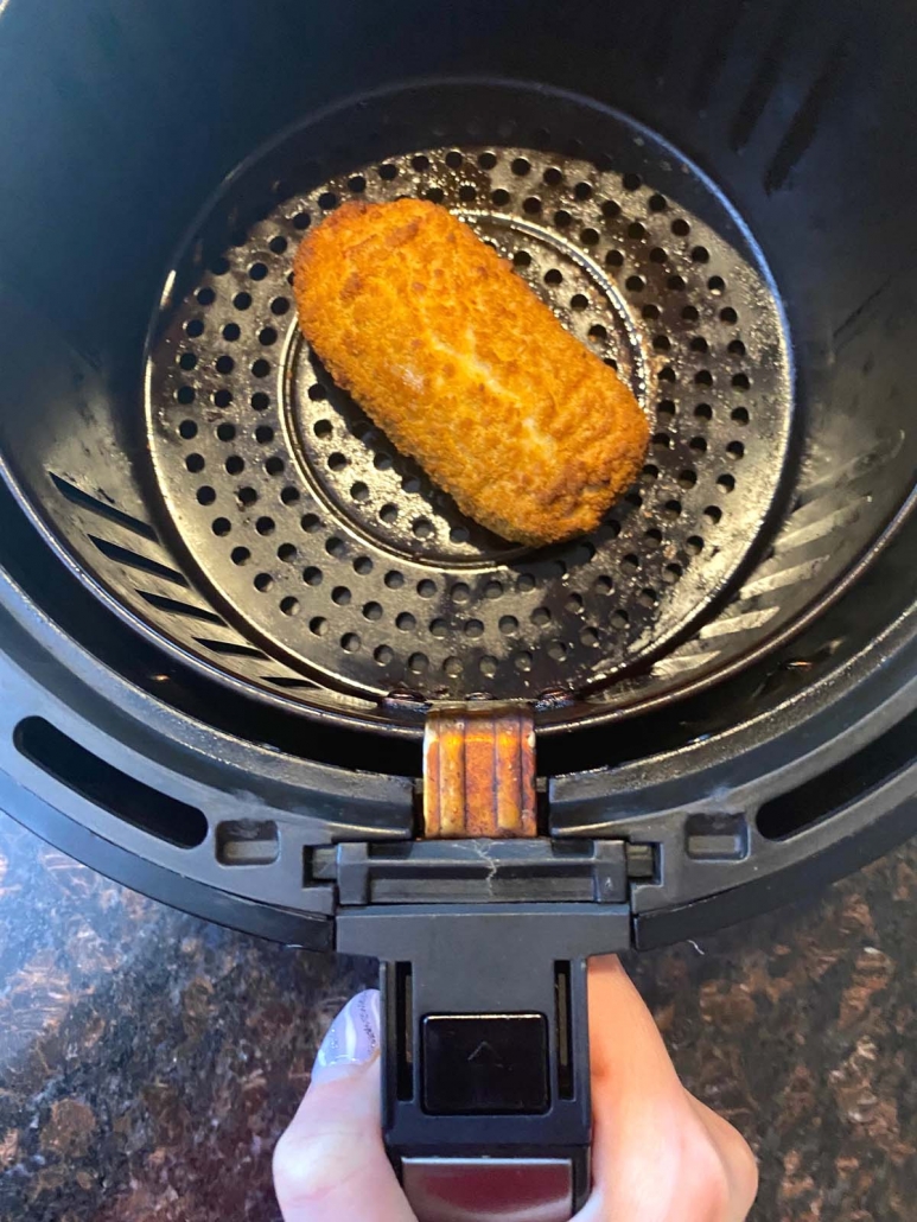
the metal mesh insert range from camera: 346 millimetres
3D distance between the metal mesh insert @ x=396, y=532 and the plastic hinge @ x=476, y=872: 127 millimetres
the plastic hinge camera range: 242 millimetres
